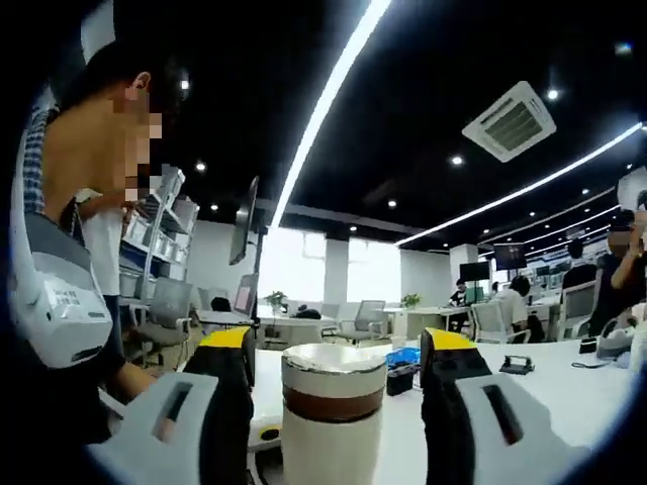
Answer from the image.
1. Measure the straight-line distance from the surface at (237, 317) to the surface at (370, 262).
The distance is about 4.68 m.
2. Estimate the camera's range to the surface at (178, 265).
It's roughly 2.46 m from the lens.
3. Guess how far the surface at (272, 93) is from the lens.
Depth: 1.88 m.
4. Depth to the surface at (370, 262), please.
Around 5.39 m.
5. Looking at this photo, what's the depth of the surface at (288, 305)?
I'd estimate 2.41 m.
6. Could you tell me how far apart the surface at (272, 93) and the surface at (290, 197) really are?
2.29 m
